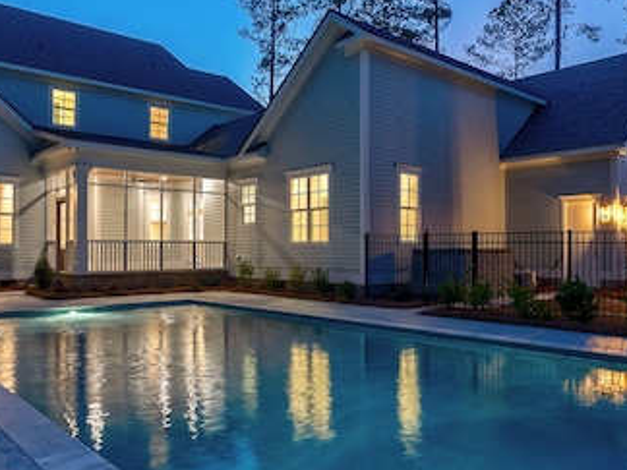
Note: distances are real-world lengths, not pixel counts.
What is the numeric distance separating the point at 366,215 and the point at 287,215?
3093mm

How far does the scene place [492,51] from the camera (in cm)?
2750

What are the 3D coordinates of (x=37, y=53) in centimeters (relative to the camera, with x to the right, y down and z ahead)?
(-951, -627, 1896)

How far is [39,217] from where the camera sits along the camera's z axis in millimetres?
16359

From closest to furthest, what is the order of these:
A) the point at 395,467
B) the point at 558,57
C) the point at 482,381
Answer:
the point at 395,467, the point at 482,381, the point at 558,57

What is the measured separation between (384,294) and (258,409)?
26.8ft

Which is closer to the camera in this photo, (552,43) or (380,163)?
(380,163)

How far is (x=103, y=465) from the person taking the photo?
11.4 feet

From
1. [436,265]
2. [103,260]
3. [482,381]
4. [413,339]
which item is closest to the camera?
[482,381]

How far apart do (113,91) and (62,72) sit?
1762 millimetres

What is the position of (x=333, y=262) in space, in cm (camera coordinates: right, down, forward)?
(51, 69, 1384)

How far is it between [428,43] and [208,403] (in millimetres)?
23826

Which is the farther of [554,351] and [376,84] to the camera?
[376,84]

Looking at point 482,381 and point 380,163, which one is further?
point 380,163

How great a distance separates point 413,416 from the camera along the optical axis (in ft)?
17.3

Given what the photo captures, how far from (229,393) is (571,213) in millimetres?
12440

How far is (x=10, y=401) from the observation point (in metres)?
4.88

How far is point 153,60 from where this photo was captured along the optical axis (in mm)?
23107

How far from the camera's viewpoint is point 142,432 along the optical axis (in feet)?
15.8

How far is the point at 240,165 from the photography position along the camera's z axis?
1699 centimetres

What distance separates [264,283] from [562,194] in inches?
338

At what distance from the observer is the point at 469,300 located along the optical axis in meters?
10.8

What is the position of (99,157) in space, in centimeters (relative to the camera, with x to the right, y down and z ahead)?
(-567, -205, 1457)
